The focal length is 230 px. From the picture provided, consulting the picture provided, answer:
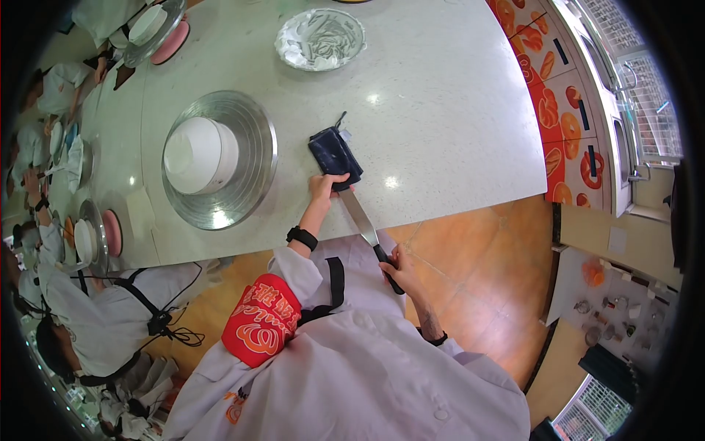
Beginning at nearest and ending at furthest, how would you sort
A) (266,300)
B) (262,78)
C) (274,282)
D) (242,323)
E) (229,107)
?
(242,323) → (266,300) → (274,282) → (229,107) → (262,78)

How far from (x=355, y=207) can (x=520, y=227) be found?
1.69m

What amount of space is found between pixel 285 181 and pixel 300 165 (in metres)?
0.05

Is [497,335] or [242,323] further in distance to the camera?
[497,335]

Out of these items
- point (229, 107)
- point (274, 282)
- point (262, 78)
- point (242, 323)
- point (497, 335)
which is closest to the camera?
point (242, 323)

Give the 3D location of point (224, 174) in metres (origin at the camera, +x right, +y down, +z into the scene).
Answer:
(-0.224, -0.076, 0.367)

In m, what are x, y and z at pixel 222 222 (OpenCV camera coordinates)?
(-0.254, 0.012, 0.414)

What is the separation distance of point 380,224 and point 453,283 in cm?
125.1

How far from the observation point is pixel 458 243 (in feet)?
4.70

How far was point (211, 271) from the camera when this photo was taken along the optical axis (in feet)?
3.15

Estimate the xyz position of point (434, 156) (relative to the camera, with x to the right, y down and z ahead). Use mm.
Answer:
(230, -156, 545)

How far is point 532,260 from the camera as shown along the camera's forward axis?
1.50 meters

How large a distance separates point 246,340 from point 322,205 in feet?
0.97

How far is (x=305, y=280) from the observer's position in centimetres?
34.6

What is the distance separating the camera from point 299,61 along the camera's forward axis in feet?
1.46

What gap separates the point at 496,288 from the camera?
1.49m

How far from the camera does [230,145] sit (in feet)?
1.20

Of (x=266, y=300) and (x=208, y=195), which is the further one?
(x=208, y=195)

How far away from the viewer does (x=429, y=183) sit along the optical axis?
0.55 metres

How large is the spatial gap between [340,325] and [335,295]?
0.369 feet

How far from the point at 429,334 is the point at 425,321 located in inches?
1.14

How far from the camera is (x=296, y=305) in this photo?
1.093 feet
